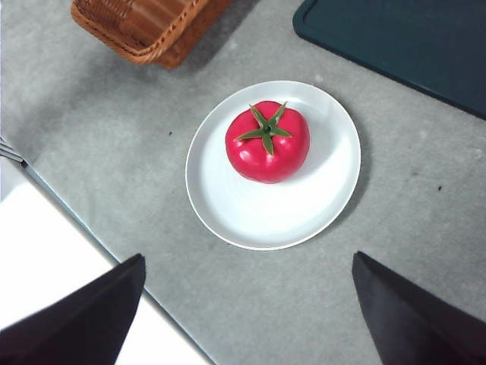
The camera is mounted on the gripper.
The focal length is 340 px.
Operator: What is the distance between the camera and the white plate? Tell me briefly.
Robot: 36.6 cm, roughly.
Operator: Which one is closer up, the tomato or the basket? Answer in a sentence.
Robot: Pretty sure it's the tomato.
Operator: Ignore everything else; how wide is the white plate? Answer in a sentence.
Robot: I'd estimate 18.5 cm.
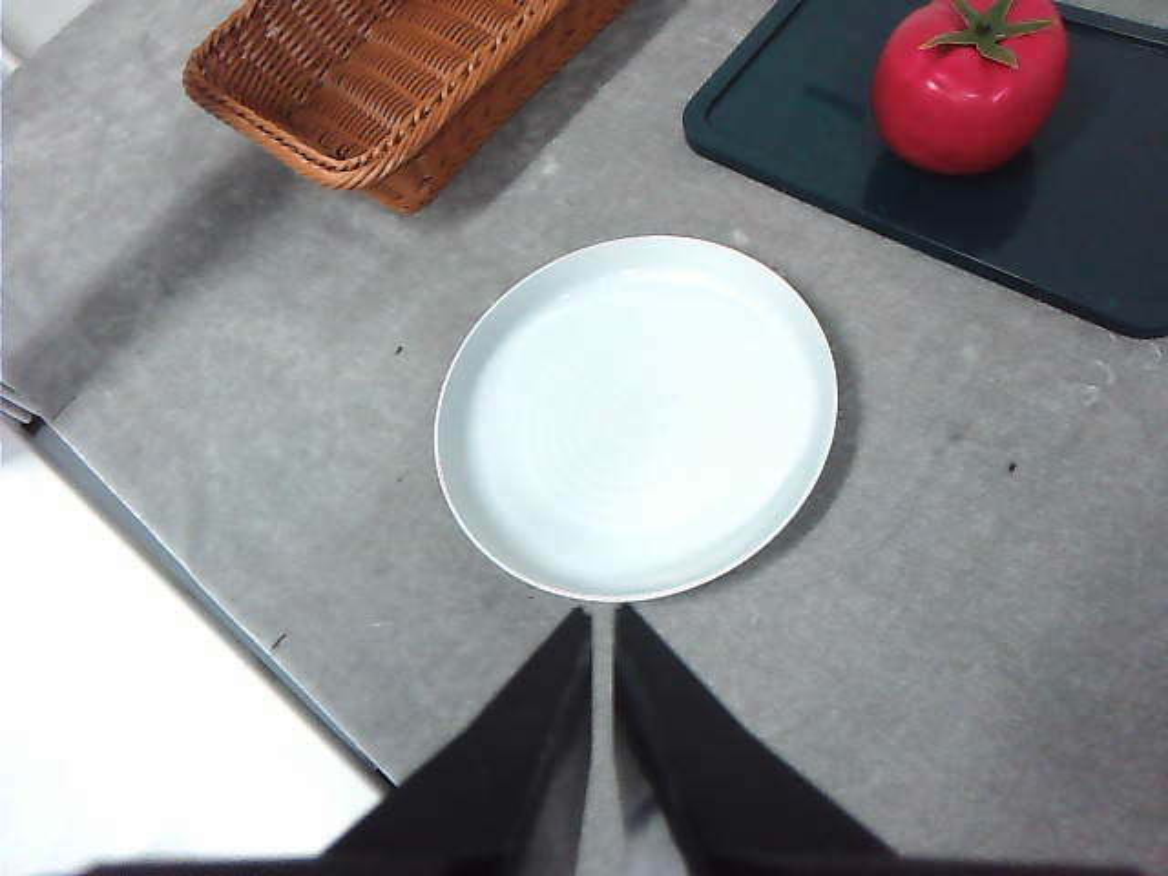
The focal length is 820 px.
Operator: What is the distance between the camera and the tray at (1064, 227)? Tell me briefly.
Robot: 37.1 cm, roughly.
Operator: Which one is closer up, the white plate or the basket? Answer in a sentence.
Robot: Pretty sure it's the white plate.
